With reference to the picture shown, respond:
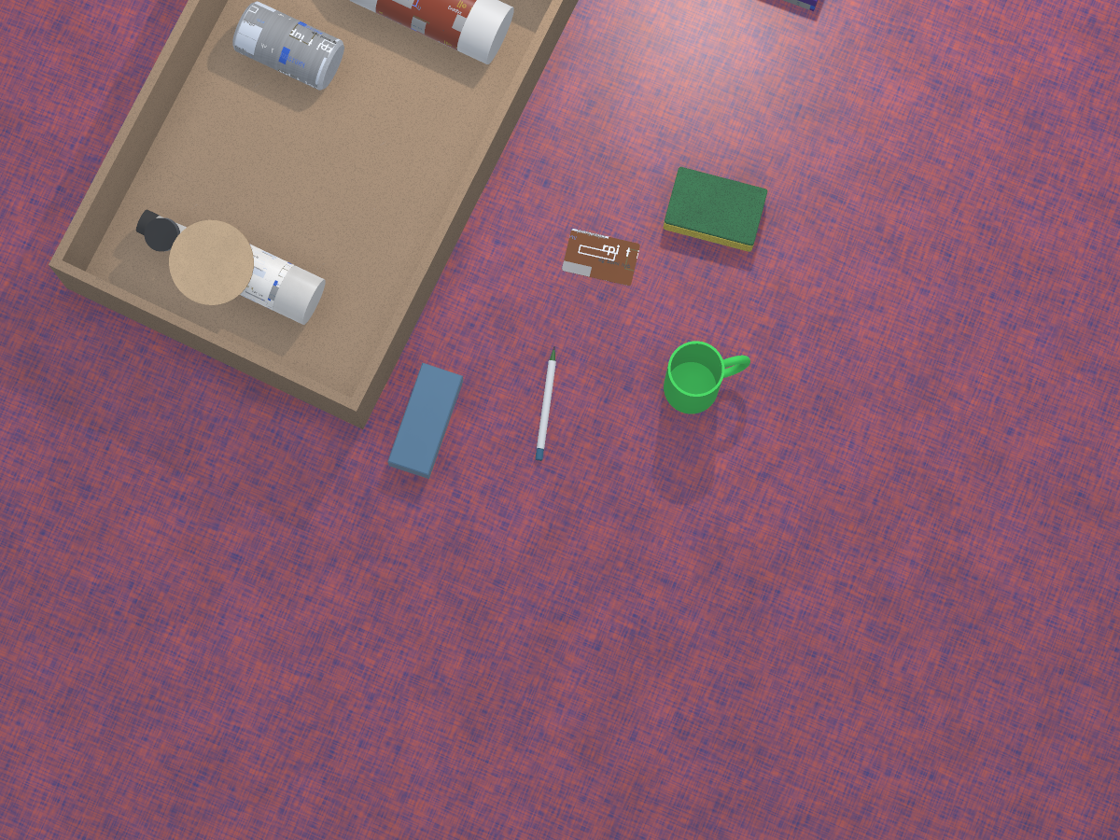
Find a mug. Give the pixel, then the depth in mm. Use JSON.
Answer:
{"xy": [698, 376], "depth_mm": 3200}

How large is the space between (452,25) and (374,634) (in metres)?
0.736

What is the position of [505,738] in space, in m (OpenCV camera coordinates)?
(-0.064, 0.374, 3.125)

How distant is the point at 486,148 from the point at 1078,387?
2.517 ft

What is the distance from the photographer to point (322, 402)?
3.132m

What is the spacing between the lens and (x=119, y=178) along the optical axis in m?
3.179

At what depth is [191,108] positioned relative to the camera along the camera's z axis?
128.18 inches

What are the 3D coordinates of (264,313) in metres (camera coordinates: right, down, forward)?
(-0.356, -0.129, 3.211)

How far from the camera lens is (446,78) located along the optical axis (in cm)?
326.5

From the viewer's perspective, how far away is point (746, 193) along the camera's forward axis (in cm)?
320.7

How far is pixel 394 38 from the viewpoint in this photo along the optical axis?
327.3 cm

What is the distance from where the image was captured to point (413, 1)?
10.520ft

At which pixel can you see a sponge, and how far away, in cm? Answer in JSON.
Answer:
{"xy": [715, 209], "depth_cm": 320.3}

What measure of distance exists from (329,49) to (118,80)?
0.273m

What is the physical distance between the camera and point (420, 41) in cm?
327.3

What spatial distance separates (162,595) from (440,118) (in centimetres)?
67.0
